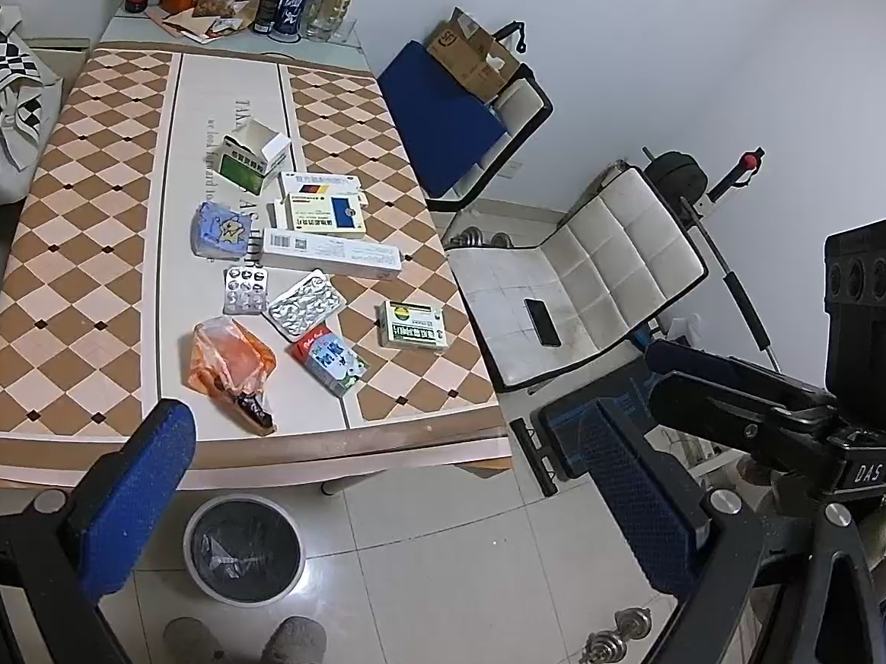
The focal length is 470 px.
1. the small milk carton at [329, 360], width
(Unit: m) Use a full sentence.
Side to side, the width of the small milk carton at [329, 360] is about 0.054 m.
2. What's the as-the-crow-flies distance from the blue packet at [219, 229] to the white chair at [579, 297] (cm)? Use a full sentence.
The straight-line distance between the blue packet at [219, 229] and the white chair at [579, 297] is 96.8 cm.
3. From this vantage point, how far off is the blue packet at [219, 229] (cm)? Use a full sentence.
The depth of the blue packet at [219, 229] is 56.1 cm.
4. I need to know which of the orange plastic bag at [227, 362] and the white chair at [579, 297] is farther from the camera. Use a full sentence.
Between the orange plastic bag at [227, 362] and the white chair at [579, 297], the greater distance from the camera belongs to the white chair.
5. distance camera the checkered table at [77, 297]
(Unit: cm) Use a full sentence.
The depth of the checkered table at [77, 297] is 44.3 cm.
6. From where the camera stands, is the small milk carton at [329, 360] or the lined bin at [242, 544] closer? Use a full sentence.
Of the small milk carton at [329, 360] and the lined bin at [242, 544], the shallower in depth is the small milk carton.
